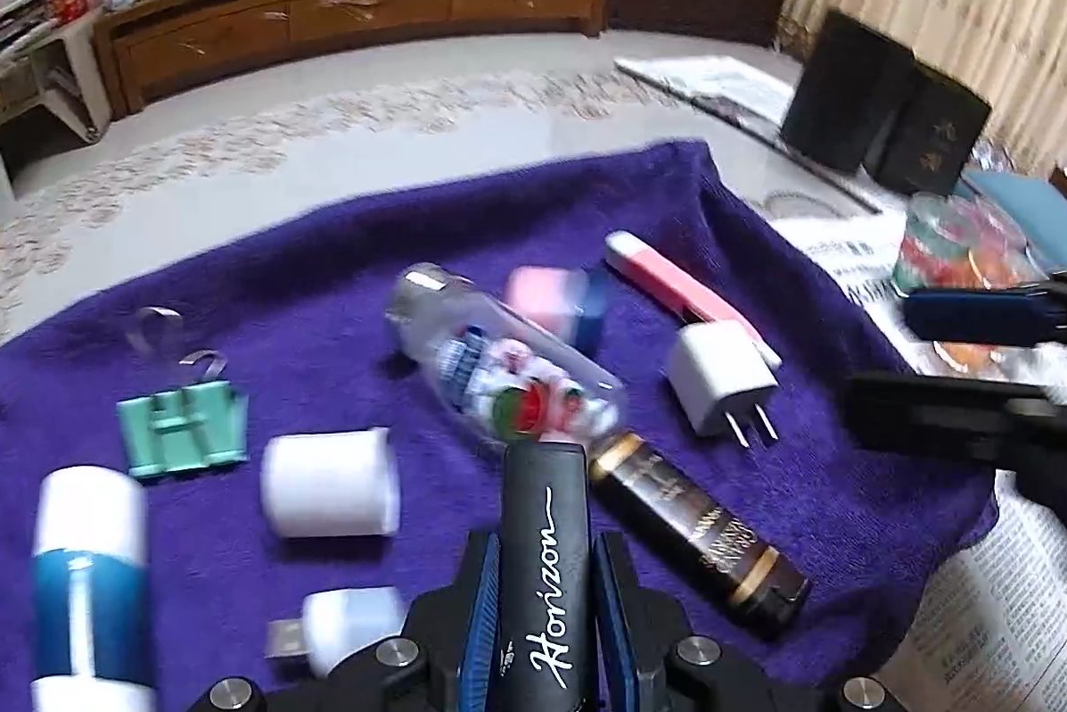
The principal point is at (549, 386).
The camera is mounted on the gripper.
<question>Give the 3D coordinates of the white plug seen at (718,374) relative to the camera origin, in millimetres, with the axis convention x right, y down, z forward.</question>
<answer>54, -11, 163</answer>
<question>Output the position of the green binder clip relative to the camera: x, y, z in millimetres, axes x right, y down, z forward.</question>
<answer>-109, 5, 146</answer>
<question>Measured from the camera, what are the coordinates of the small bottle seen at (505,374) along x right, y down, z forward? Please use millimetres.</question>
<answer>-10, -10, 149</answer>
